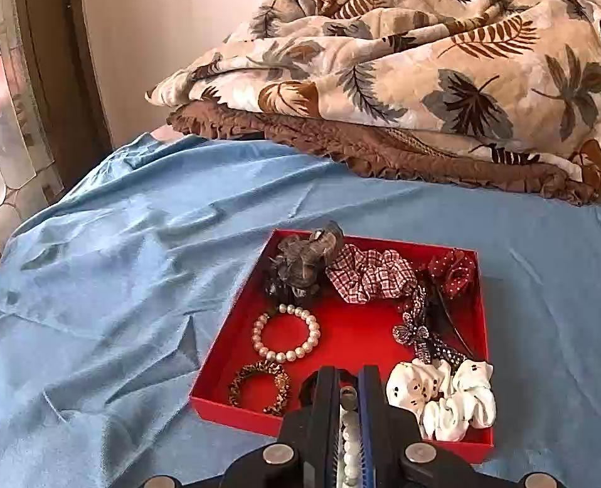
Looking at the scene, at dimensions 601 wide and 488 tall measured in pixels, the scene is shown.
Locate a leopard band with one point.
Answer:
(258, 386)

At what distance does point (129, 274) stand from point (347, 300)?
0.284 meters

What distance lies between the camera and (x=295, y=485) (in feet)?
0.231

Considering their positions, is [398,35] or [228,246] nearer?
[228,246]

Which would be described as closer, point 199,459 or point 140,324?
point 199,459

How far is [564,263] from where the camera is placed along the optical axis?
0.414 meters

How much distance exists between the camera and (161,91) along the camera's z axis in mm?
837

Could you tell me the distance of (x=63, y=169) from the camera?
3.234 ft

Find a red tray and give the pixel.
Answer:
[473,297]

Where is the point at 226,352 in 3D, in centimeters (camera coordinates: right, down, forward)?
(-6.9, 9.7, 33.8)

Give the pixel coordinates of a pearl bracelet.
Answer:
(286, 334)

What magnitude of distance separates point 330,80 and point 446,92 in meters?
0.187

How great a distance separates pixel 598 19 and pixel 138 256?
0.814 m

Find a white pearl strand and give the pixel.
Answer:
(349,461)

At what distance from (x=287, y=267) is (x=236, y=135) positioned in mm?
453

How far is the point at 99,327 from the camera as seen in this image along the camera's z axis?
388mm

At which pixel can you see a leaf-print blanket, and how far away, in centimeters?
(415, 63), 55.0 centimeters

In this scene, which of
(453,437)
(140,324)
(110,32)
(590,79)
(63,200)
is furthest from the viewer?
(110,32)

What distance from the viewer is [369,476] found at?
0.071 m

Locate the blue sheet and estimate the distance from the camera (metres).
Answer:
[101, 295], 0.438 metres

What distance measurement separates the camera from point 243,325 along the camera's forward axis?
0.371 m

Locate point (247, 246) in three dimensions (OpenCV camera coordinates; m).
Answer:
(-0.067, 0.003, 0.484)

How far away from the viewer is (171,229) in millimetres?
510
